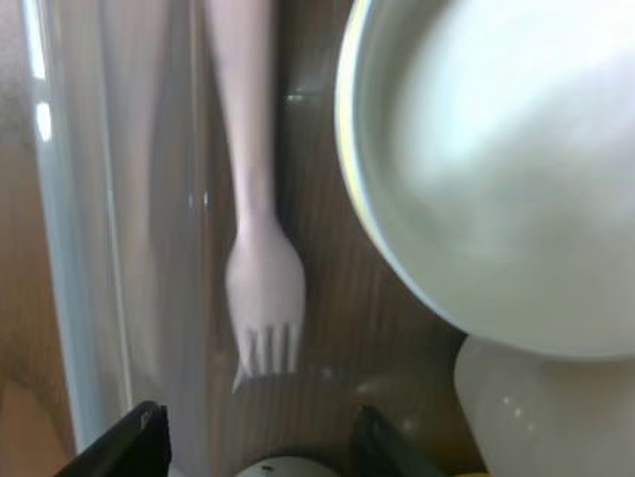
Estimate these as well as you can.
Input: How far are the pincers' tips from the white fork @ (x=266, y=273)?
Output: 9.2 cm
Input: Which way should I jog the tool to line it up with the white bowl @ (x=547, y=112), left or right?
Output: right
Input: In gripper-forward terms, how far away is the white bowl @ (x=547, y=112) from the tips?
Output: 9.3 cm
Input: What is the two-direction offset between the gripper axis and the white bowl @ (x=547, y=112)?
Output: right: 9.6 cm and up: 5.2 cm
